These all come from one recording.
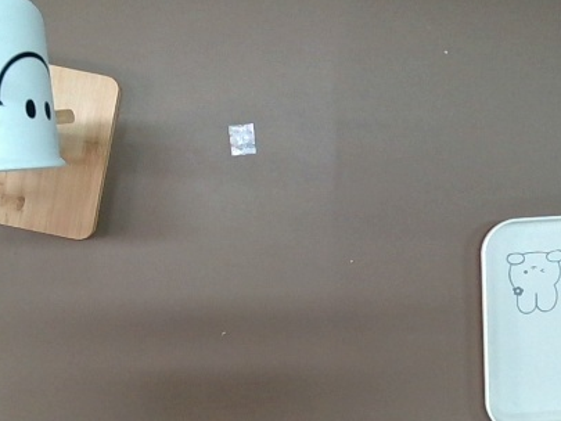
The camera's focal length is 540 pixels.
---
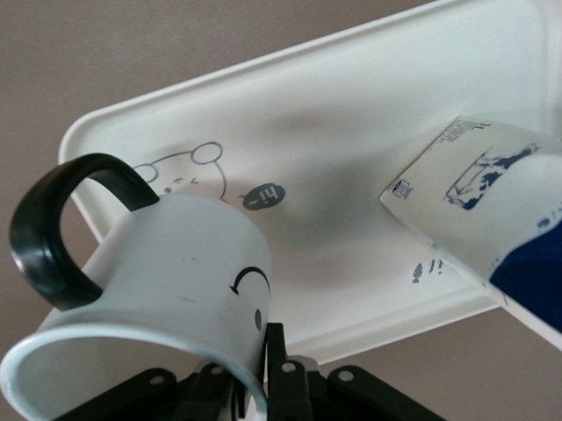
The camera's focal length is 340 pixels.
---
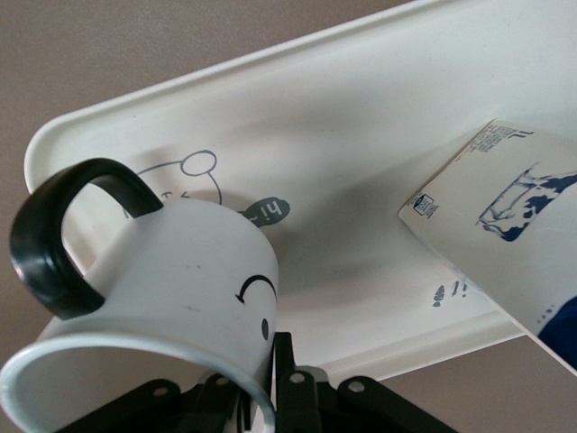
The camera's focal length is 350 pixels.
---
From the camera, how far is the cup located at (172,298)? About 11.0 centimetres from the camera.
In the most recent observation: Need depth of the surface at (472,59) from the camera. The surface at (472,59) sits about 17.6 centimetres away.
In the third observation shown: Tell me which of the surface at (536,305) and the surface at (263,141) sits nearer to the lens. The surface at (536,305), by the look of it.
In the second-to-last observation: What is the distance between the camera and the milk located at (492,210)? Close to 14.0 centimetres.
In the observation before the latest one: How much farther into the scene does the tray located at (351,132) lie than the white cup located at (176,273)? My estimate is 9.3 centimetres.
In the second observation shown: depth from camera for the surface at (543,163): 13.3 centimetres, roughly.
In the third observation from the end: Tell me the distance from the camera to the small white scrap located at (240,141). Maybe 53.1 centimetres.
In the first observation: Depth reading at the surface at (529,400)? Looks like 55.7 centimetres.
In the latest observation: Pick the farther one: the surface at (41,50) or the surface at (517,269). The surface at (41,50) is farther.
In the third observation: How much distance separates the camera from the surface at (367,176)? Its depth is about 19.5 centimetres.
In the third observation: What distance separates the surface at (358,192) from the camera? The depth is 19.8 centimetres.
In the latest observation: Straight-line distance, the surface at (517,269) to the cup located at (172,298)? Roughly 11.7 centimetres.
